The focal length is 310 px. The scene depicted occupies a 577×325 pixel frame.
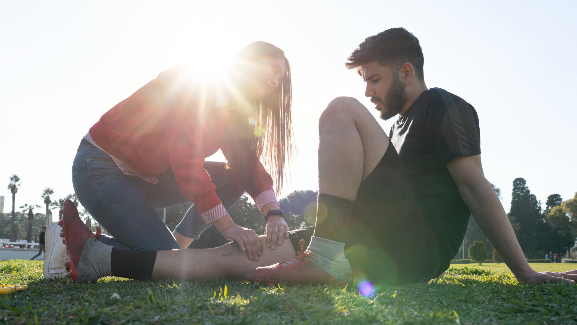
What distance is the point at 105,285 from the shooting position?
7.72 ft

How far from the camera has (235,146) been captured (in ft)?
12.0

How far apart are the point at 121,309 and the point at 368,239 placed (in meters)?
1.61

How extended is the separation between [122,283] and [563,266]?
75.1ft

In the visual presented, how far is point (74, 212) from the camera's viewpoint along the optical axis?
2.69m

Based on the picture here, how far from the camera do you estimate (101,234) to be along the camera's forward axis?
2.84 metres

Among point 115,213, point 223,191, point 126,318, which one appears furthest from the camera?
point 223,191

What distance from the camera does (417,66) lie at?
3.13 meters

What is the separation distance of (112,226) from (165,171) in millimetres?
760

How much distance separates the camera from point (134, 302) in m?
1.47

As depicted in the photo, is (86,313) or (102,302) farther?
(102,302)

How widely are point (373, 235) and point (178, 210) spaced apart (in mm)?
28942

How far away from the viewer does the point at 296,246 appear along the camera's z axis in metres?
2.67

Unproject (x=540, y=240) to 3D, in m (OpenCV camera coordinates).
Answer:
(46.34, 14.27, 57.66)

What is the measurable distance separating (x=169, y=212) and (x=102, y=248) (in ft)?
92.9

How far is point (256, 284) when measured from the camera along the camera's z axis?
2.23m

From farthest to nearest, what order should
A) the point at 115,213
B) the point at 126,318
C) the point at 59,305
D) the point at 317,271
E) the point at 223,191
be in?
the point at 223,191
the point at 115,213
the point at 317,271
the point at 59,305
the point at 126,318

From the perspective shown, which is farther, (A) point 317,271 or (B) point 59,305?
(A) point 317,271

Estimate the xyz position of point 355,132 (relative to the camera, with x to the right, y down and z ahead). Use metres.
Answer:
(0.47, -0.21, 2.19)

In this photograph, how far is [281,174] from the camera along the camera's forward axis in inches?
155

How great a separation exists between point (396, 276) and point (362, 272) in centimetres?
29

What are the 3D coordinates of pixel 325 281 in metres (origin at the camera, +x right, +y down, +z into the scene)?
(0.24, 0.80, 2.10)

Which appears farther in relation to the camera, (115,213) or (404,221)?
(115,213)
